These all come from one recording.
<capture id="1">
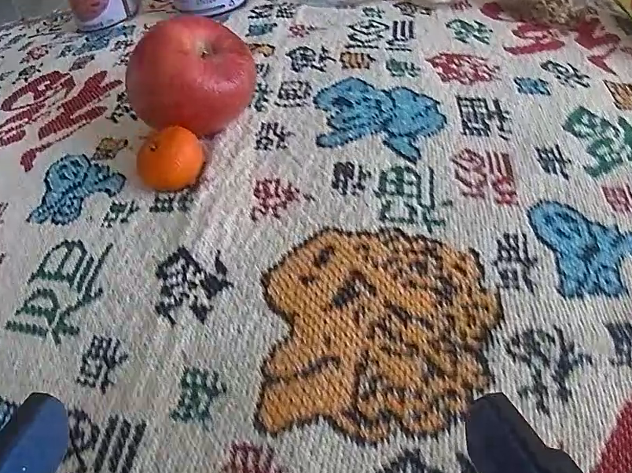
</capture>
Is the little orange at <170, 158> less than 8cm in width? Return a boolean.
True
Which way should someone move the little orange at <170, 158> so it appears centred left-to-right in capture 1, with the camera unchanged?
right
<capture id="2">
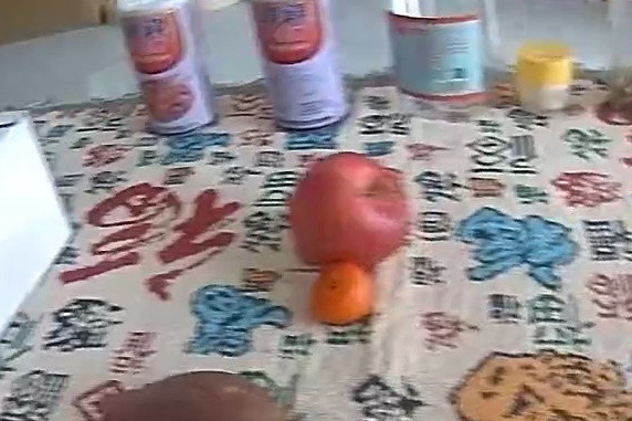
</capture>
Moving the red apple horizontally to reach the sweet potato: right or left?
left
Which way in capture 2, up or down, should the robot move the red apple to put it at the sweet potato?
down
